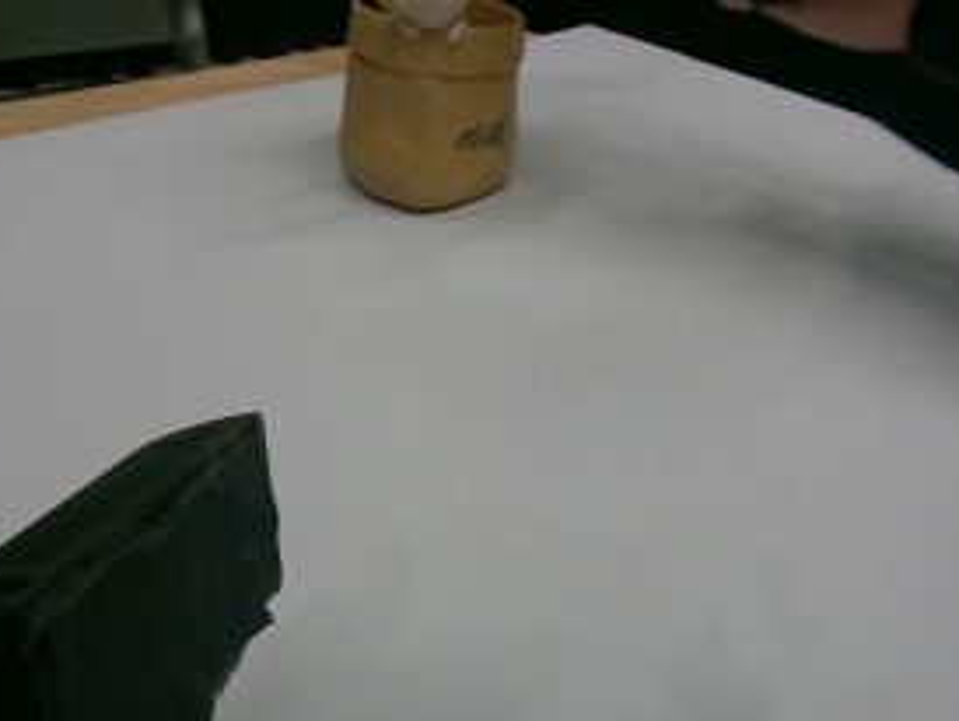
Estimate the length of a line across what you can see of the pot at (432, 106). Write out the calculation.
Physical size ~ 7.6 cm
Opposite edges: (346, 97), (517, 111)
Apparent size = sqrt((517 - 346)**2 + (111 - 97)**2) = 172 px
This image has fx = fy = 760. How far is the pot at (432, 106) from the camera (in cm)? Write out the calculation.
Depth = focal length * physical size / apparent size = 760 * 7.6 / 172 = 33.6 cm
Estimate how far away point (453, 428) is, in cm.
23.8
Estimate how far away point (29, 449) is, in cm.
20.6
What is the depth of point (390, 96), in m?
0.32
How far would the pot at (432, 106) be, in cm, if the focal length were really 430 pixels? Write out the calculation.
Depth = focal length * physical size / apparent size = 430 * 7.6 / 172 = 19.0 cm
